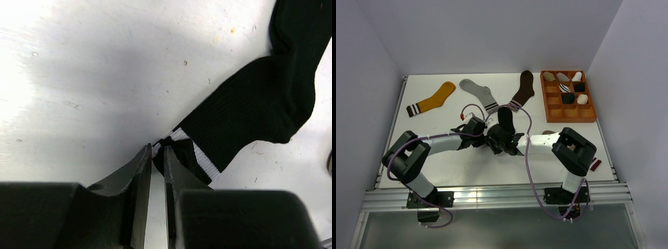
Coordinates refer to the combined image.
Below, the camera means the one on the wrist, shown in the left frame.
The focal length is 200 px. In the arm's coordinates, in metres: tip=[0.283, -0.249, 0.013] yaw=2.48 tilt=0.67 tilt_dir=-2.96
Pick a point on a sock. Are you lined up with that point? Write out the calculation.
Sock: pixel (249, 115)
Where the gripper would land if lowered straight down: (154, 147)
Gap right in the picture ≈ 0.085 m
Gap up in the picture ≈ 0.017 m
Picture right, in the arm's axes = (cos(yaw), sin(yaw)) = (cos(2.48), sin(2.48)) = (-0.789, 0.614)
Picture up, in the arm's axes = (-sin(yaw), cos(yaw)) = (-0.614, -0.789)
Move = gap right × picture right + gap up × picture up = 0.085 × (-0.789, 0.614) + 0.017 × (-0.614, -0.789) = (-0.078, 0.039) m
New position = tip + move = (0.283, -0.249) + (-0.078, 0.039) = (0.205, -0.210) m
Distance to move = √((-0.078)² + 0.039²) = 0.087 m
Lined up (within 0.02 m)? 0.087 ≥ 0.02, so no
